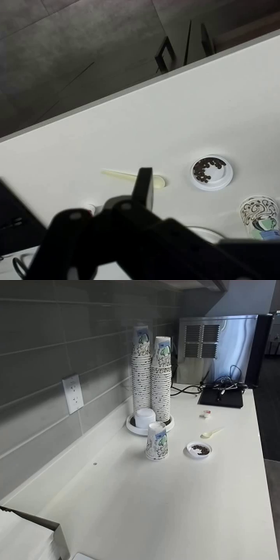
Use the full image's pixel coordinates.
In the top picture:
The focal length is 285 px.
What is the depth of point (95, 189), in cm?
68.2
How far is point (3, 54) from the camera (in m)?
2.005
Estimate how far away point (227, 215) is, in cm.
69.3
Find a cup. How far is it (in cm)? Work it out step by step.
Position in the image: (260, 217)
Edges: (241, 219), (278, 216)
Span in pixels = √((278 − 241)² + (219 − 216)²) = 37 px
Real span ≈ 8.3 cm
Distance = focal length × real span / span in pixels = 285 × 8.3 / 37 = 63.9 cm
